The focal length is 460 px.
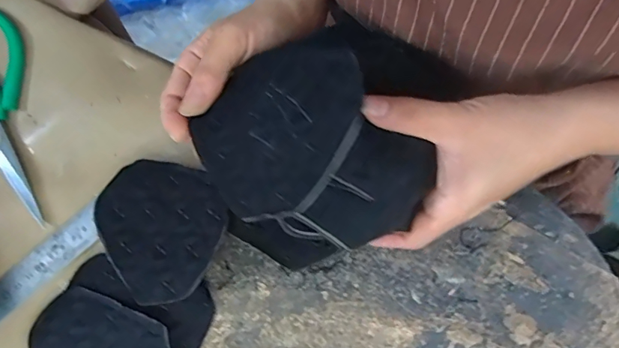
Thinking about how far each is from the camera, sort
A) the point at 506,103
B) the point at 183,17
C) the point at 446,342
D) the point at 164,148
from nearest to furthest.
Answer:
the point at 506,103
the point at 446,342
the point at 164,148
the point at 183,17

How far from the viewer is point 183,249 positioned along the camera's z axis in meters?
0.310

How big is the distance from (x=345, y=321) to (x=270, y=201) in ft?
0.439

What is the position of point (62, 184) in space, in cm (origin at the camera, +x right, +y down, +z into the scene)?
(-18.7, 0.8, 35.0)

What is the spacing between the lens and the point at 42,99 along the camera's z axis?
365mm

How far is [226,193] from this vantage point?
244 millimetres

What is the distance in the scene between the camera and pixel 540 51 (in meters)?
0.252

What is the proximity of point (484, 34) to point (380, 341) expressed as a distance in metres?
0.209

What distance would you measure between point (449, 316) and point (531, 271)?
0.222 feet

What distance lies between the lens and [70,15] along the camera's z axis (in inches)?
15.54

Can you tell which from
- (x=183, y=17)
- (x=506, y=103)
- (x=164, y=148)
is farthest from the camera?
(x=183, y=17)

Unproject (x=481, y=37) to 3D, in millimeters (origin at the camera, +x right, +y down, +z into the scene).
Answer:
(99, -78, 264)

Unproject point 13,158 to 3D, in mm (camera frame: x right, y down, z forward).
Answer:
(-224, -12, 348)

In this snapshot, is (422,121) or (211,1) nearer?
(422,121)

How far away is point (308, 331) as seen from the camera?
1.046 feet

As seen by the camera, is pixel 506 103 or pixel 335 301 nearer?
pixel 506 103

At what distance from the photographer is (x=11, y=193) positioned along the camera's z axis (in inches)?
13.60

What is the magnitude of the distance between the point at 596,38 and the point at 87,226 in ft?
1.136

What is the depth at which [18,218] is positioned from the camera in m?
0.342

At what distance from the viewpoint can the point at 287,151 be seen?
0.236 metres

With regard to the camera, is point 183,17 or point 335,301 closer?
point 335,301

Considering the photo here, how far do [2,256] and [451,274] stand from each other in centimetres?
32.4

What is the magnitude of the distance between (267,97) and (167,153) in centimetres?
13.4
